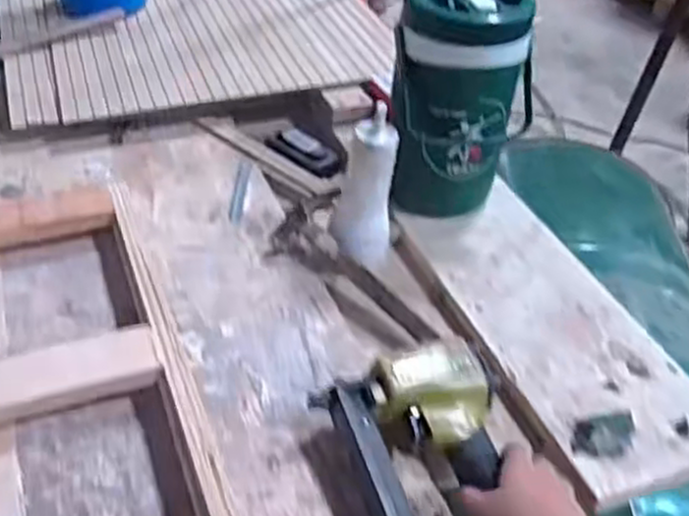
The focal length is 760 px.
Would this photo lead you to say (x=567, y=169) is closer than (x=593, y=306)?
No

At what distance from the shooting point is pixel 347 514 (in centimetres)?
60.6

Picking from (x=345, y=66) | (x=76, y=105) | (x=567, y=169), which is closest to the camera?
(x=76, y=105)

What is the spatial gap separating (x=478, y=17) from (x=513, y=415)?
1.271ft

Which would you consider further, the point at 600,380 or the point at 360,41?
the point at 360,41

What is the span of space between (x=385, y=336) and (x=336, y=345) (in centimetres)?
5.4

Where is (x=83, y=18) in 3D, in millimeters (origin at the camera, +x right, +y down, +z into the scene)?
(-408, -375, 1134)

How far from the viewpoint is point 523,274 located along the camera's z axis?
2.753 feet

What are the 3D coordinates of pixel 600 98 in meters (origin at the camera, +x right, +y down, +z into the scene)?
(0.857, -0.542, 2.613)

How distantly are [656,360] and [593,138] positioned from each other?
1.932 m

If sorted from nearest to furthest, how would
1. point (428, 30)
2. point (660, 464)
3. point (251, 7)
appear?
point (660, 464)
point (428, 30)
point (251, 7)

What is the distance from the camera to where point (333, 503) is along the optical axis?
614 millimetres

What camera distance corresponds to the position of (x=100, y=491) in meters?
0.602

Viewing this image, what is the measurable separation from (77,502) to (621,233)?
1067mm

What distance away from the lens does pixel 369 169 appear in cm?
75.7

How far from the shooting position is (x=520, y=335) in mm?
767

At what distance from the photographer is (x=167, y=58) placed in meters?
1.059

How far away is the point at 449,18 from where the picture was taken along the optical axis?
0.770 m

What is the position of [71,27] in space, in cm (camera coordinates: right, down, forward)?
(-42.2, -35.7, 112.2)

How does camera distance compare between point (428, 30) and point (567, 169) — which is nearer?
point (428, 30)

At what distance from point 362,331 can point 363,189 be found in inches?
5.59

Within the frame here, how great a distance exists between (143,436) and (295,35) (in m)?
0.694

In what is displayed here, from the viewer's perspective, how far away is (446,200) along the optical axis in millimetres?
889
